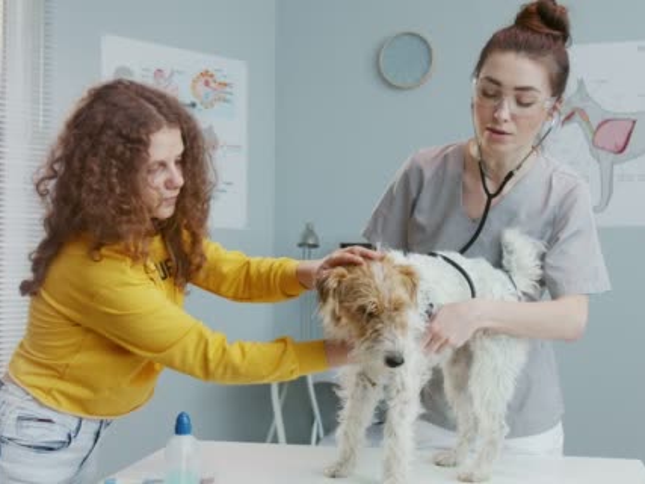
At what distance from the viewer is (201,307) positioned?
3809mm

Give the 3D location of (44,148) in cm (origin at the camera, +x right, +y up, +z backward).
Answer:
(-113, 38, -327)

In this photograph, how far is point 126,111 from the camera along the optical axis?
5.20 ft

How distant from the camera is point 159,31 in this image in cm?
361

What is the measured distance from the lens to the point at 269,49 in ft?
13.6

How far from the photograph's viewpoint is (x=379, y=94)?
13.2 feet

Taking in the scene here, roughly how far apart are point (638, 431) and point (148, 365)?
2730 mm

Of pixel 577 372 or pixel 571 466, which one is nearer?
pixel 571 466

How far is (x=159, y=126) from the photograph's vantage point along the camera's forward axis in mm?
1594

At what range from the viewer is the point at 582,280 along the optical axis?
1.66 m

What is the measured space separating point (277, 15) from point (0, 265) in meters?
1.94

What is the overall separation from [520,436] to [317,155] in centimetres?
259

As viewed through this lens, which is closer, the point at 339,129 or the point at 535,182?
the point at 535,182

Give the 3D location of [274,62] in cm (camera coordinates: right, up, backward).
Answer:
(-25, 94, -420)

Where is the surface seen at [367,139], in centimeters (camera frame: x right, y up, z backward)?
(23, 52, -405)

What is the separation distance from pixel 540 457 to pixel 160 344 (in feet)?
2.87

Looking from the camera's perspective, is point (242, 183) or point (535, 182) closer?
point (535, 182)

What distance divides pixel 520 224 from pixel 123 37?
2358mm

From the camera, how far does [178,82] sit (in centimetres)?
369

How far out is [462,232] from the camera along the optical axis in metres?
1.75

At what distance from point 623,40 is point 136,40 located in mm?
2206
